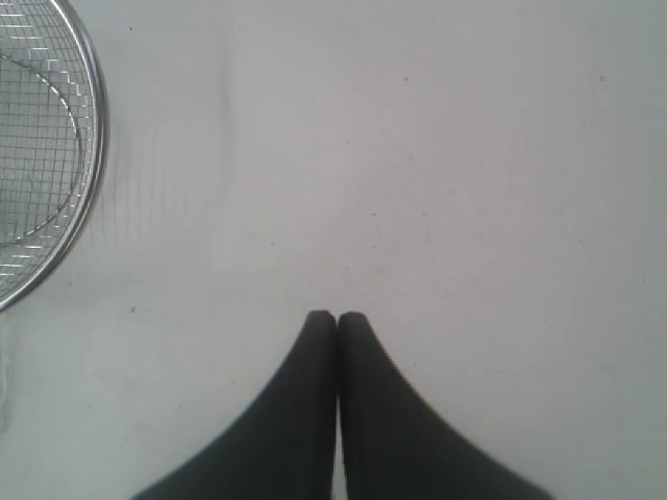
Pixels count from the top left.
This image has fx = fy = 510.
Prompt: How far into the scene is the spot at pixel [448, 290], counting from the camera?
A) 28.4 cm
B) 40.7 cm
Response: A)

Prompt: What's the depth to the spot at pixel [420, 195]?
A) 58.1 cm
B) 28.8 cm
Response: B)

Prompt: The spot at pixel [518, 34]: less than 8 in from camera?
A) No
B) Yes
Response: A)

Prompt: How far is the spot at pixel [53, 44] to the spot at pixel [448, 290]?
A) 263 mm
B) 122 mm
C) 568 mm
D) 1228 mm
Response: A)

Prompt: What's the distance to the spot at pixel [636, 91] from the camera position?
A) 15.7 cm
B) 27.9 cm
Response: B)

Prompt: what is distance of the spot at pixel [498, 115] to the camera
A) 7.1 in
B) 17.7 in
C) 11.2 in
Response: C)

